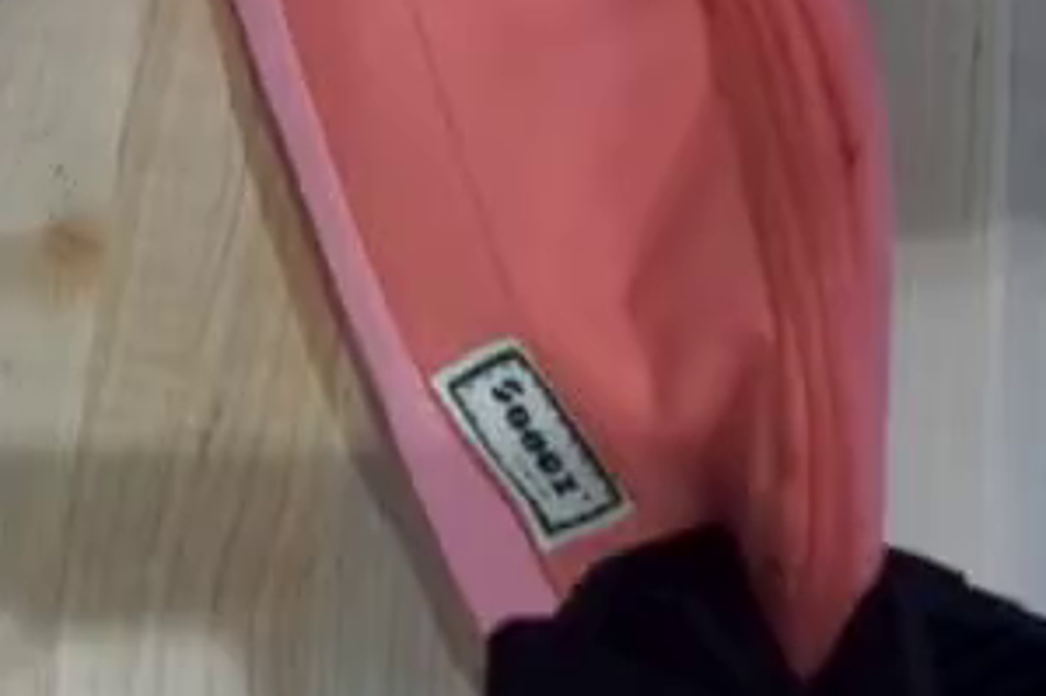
- true length of the small white label: 0.033 metres.
- viewer distance to the small white label: 0.200 metres.
- breadth of the small white label: 0.015 metres.
